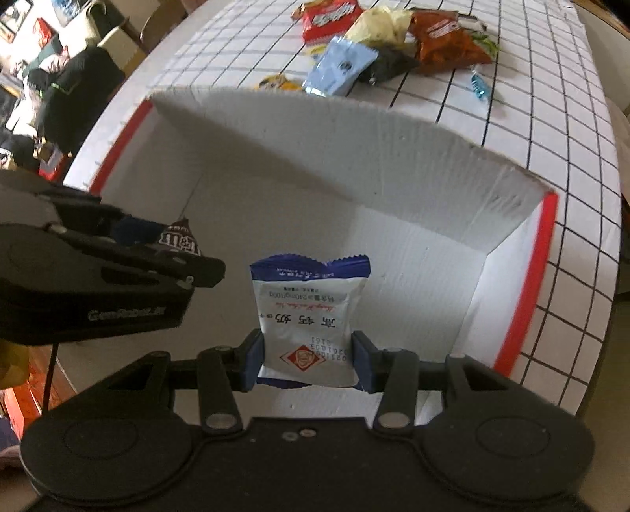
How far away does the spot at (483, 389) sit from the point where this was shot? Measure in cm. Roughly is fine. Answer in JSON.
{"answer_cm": 7}
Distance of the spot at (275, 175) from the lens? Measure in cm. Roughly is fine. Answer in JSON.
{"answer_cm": 24}
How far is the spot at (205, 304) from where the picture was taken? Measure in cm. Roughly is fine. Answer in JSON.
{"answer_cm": 24}
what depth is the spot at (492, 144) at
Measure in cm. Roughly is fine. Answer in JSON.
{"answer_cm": 21}
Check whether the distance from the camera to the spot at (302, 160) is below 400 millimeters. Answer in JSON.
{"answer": true}
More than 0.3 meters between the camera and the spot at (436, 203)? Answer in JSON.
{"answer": false}
